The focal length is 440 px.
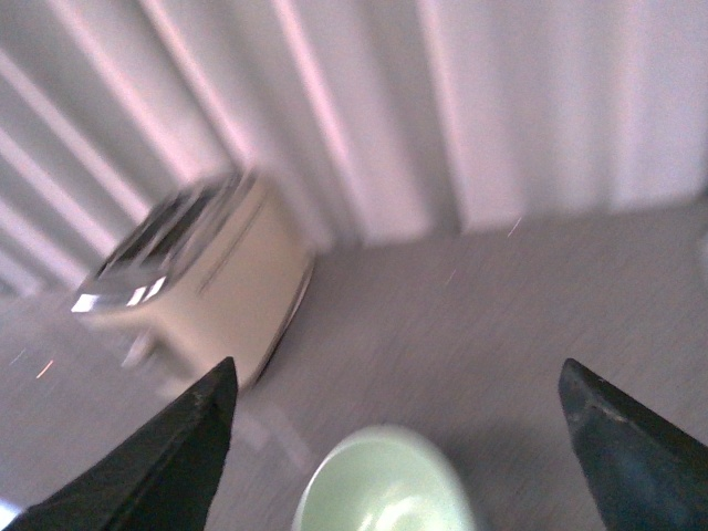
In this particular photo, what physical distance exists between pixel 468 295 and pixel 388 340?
0.115 meters

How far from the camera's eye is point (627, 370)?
393 mm

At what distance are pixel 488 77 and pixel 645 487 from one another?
18.28 inches

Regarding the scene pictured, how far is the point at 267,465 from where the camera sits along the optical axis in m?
0.433

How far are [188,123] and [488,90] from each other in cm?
37.2

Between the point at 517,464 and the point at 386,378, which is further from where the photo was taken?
the point at 386,378

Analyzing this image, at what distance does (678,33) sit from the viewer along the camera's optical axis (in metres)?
0.399

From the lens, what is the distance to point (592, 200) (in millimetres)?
510

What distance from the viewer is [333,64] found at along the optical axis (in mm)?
481

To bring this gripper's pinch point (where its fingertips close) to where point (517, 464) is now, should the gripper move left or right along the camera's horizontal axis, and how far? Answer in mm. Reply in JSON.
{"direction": "right", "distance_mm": 127}

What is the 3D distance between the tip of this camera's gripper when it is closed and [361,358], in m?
0.430

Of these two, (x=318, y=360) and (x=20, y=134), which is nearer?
(x=318, y=360)

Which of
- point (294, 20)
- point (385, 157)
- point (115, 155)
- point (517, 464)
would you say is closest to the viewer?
point (517, 464)

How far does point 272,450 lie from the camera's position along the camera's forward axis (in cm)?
44.6

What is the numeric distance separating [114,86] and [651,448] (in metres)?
0.668

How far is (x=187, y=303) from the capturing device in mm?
458

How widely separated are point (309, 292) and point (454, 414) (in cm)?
30.2

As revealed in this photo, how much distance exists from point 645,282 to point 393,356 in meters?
0.282

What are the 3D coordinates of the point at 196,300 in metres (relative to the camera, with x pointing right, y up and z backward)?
(-0.168, -0.031, -0.466)

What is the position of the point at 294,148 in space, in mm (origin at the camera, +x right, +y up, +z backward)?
(-75, 154, -554)

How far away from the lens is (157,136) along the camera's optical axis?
598 mm

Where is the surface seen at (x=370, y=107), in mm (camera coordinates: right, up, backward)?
(18, 186, -502)

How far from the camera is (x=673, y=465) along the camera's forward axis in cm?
6.8

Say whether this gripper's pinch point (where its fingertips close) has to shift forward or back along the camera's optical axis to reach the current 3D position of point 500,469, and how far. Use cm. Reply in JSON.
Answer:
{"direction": "forward", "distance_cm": 26.4}

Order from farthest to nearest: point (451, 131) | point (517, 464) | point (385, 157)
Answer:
point (385, 157) → point (451, 131) → point (517, 464)

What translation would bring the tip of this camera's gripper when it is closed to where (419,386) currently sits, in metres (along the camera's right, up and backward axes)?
(0.061, -0.099, -0.363)
